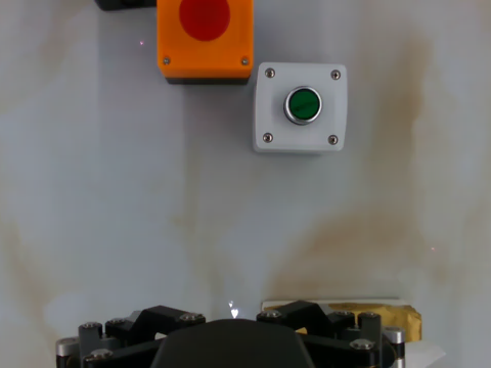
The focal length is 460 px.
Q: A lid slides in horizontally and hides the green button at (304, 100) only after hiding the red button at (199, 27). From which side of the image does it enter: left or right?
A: left
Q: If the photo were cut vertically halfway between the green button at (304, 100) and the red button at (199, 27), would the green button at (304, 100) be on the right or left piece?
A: right
